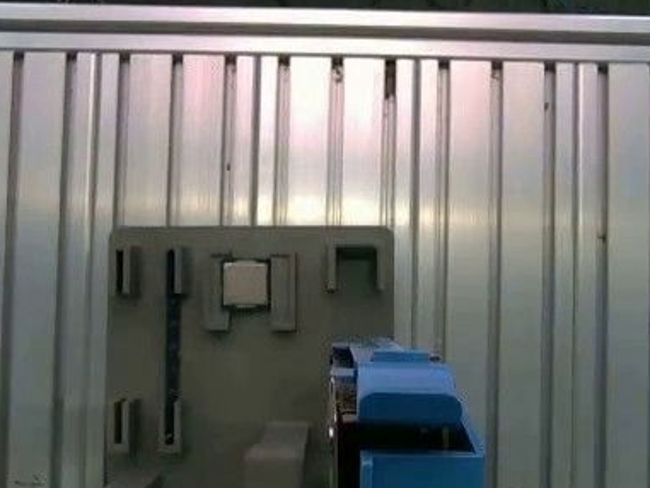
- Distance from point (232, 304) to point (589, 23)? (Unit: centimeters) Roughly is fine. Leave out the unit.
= 34
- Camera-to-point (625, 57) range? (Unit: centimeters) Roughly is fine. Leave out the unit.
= 51
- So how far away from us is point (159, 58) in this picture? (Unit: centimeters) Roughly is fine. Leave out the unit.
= 52
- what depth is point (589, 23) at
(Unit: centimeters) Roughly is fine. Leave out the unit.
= 51
